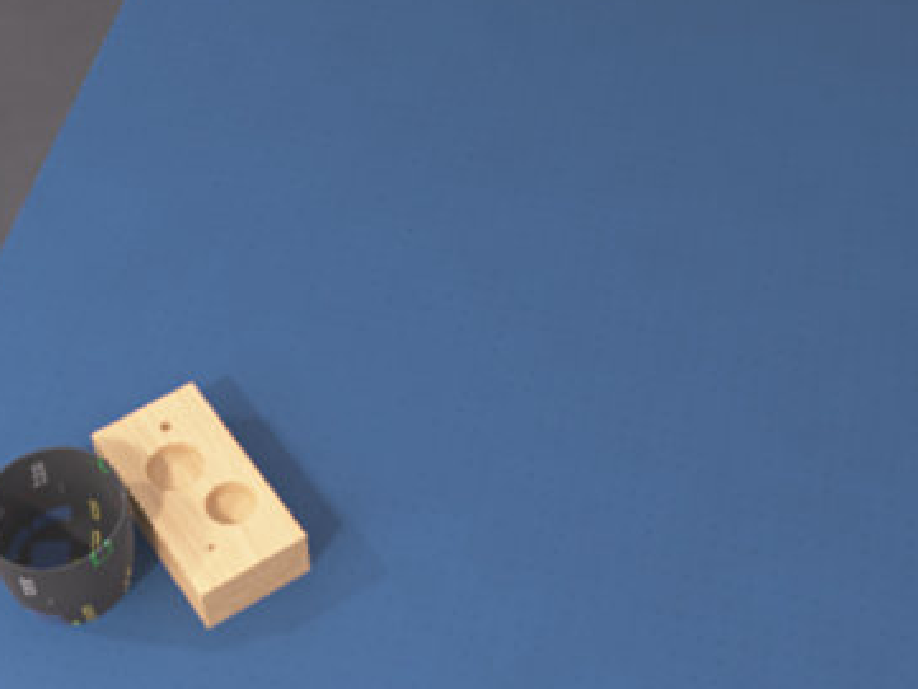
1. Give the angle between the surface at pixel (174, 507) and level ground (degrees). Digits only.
0
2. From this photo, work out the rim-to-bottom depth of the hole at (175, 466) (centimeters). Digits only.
0.9
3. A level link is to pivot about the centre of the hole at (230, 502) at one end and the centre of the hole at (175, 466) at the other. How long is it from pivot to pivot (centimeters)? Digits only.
4.0
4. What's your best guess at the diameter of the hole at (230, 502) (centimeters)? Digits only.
2.9
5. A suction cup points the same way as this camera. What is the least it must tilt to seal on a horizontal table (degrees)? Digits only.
38
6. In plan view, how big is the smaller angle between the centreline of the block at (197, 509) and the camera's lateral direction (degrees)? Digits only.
55
